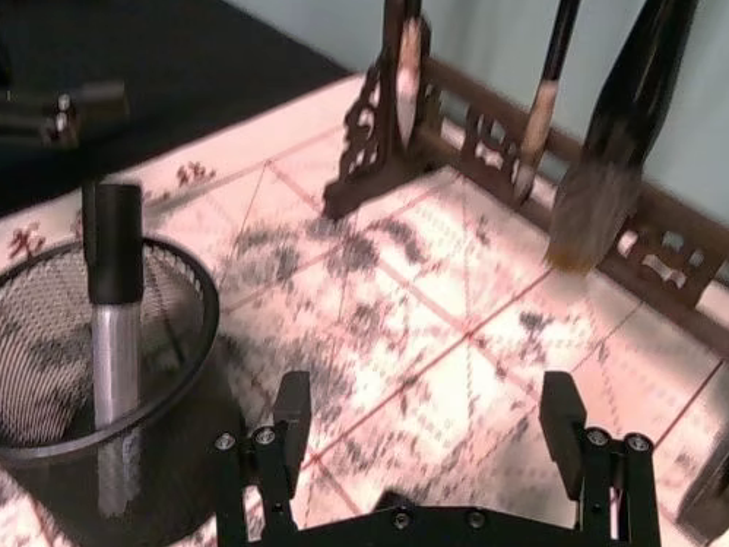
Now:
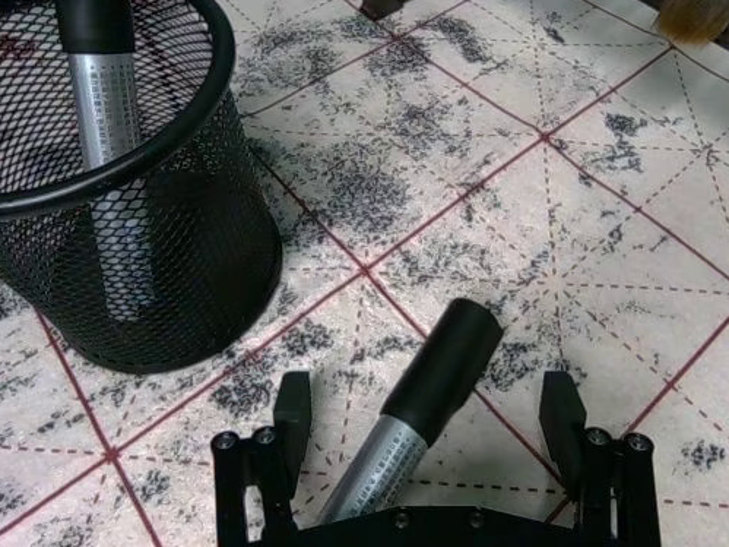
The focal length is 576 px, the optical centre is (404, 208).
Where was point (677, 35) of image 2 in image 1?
[562, 269]
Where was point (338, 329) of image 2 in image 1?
hidden
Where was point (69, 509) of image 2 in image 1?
out of view
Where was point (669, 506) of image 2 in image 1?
out of view
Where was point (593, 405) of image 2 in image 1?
out of view
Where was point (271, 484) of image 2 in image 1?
on the gripper
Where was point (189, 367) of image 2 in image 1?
out of view
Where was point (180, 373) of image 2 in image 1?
out of view
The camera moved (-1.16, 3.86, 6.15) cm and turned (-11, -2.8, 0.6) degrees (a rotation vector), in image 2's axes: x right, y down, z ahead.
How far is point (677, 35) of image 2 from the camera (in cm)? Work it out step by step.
Match in image 1: (562, 269)
Lens distortion: small
Corrected for the turn = (562, 269) rotated by (11, 2.8, -0.6) degrees = (593, 156)
Disparity in y = 156 - 35 = 121 px
Pixels from centre = 156 - 208 = -52 px
Depth = (focal length * move down - pixels from centre * move ahead) / disparity = (576 * 3.86 - (-52) * 6.15) / 121 = (2223.36 - (-319.8)) / 121 = 2543.16 / 121 = 21.0 cm
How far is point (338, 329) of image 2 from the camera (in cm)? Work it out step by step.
Match in image 1: hidden, so can't triangulate
Depth by eye: about 20.1 cm
